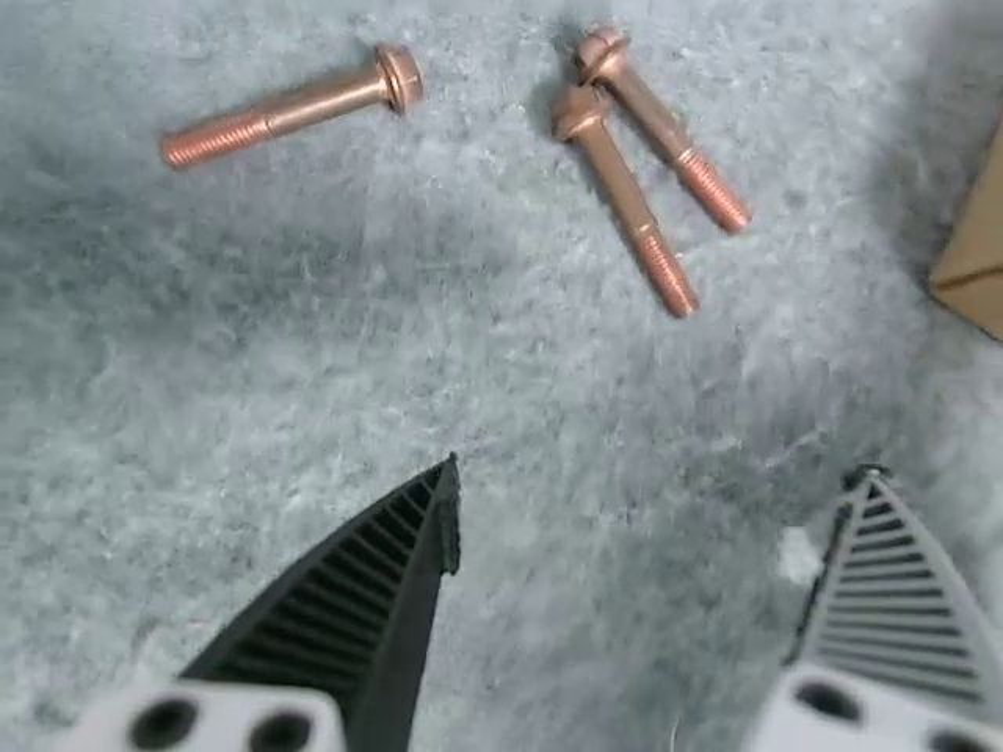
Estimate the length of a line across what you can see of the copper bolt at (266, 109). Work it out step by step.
Physical size ≈ 7.5 cm
Endpoints: (164, 136), (418, 71)
Size in the image = √((418 - 164)² + (136 - 71)²) = 262 px
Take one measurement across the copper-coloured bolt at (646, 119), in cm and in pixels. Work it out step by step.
Physical size ≈ 6.9 cm
Endpoints: (587, 35), (717, 221)
Size in the image = √((717 - 587)² + (221 - 35)²) = 227 px
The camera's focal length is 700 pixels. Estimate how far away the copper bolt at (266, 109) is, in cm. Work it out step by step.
Depth = focal length · physical size / size in the image = 700 · 7.5 / 262 = 20.0 cm
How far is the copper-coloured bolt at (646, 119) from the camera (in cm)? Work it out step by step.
Depth = focal length · physical size / size in the image = 700 · 6.9 / 227 = 21.3 cm
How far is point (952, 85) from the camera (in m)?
0.251
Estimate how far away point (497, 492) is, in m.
0.205
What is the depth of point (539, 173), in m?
0.220
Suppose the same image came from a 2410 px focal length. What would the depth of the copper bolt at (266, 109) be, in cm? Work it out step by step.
Depth = focal length · physical size / size in the image = 2410 · 7.5 / 262 = 69.0 cm
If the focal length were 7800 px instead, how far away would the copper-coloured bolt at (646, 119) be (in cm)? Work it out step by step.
Depth = focal length · physical size / size in the image = 7800 · 6.9 / 227 = 237.1 cm
